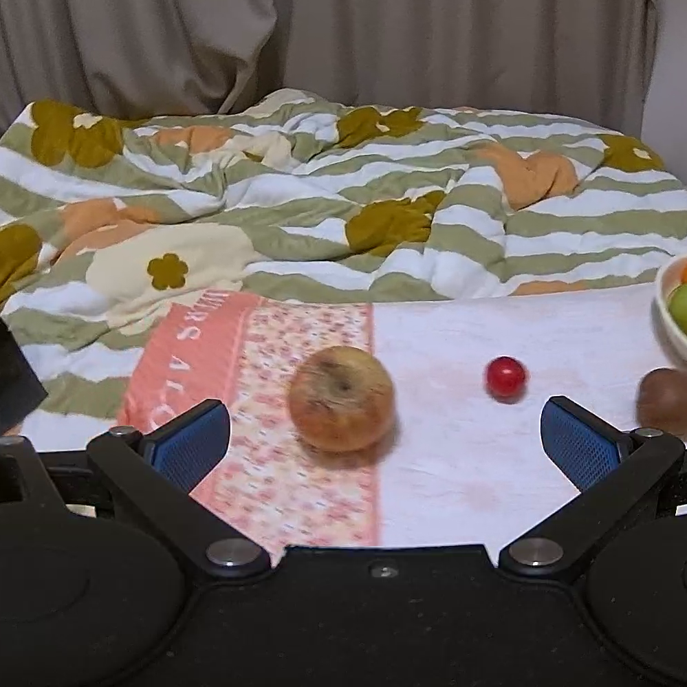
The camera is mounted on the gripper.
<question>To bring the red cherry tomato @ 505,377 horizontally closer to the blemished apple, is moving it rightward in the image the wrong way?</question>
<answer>Yes</answer>
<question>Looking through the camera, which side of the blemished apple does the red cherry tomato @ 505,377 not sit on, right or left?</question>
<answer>Left</answer>
